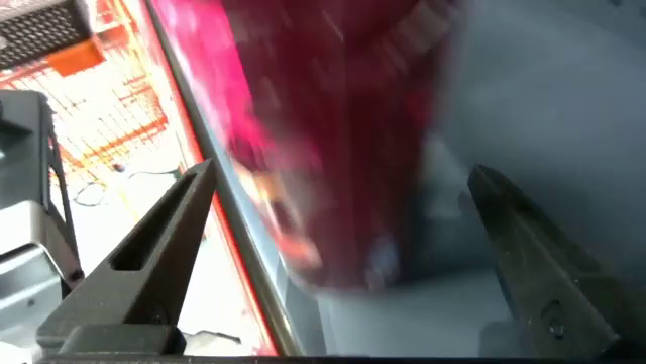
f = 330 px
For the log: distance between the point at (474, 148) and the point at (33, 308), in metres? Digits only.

0.368

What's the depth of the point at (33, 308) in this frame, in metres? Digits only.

0.279

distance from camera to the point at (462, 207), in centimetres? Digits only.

18.5

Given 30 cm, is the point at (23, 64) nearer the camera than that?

no

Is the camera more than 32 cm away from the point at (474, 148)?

no

